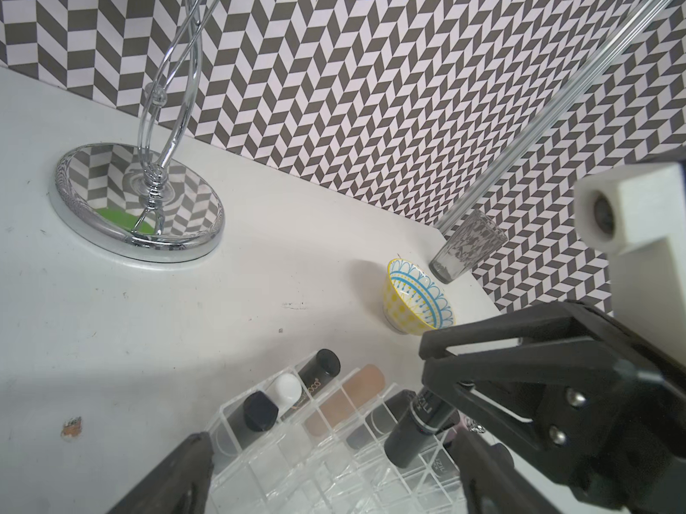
Left of the end effector or right of it, where's the organizer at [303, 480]? -> left
Looking at the wrist feed, should the fingers be moved up or down to point at the organizer? -> down
Tool tip moves 0.1 meters along its heading. Still short of the organizer afterwards? -> No
